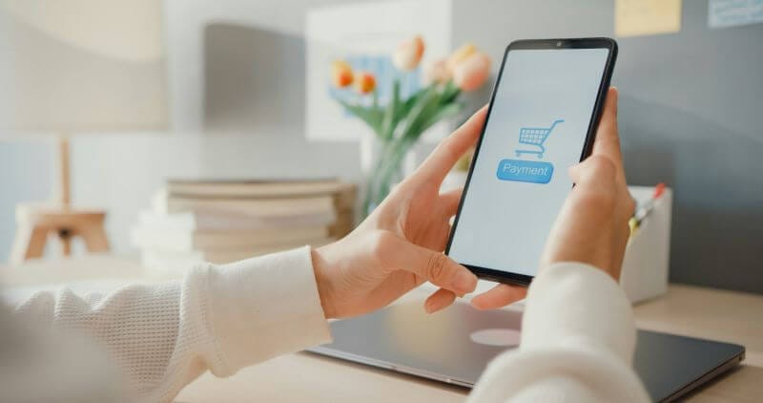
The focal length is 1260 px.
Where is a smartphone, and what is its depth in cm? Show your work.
Position in the image: (529, 153)
Endpoints: (482, 277), (577, 38)
Size in pixels = √((577 − 482)² + (277 − 38)²) = 257 px
Physical size ≈ 17.8 cm
Depth = focal length × physical size ÷ size in pixels = 1260 × 17.8 ÷ 257 = 87.3 cm
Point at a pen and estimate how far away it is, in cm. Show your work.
Position in the image: (646, 209)
Endpoints: (630, 235), (664, 183)
Size in pixels = √((664 − 630)² + (235 − 183)²) = 62 px
Physical size ≈ 5.2 cm
Depth = focal length × physical size ÷ size in pixels = 1260 × 5.2 ÷ 62 = 105.7 cm
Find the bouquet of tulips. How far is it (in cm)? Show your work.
Position in the image: (407, 109)
Endpoints: (361, 212), (466, 44)
Size in pixels = √((466 − 361)² + (212 − 44)²) = 198 px
Physical size ≈ 20.4 cm
Depth = focal length × physical size ÷ size in pixels = 1260 × 20.4 ÷ 198 = 129.8 cm
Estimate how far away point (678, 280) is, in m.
1.163
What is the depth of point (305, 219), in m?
1.274
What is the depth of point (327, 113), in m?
1.461
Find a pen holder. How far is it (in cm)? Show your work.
Position in the image: (649, 248)
Endpoints: (641, 301), (653, 188)
Size in pixels = √((653 − 641)² + (301 − 188)²) = 114 px
Physical size ≈ 9.7 cm
Depth = focal length × physical size ÷ size in pixels = 1260 × 9.7 ÷ 114 = 107.2 cm
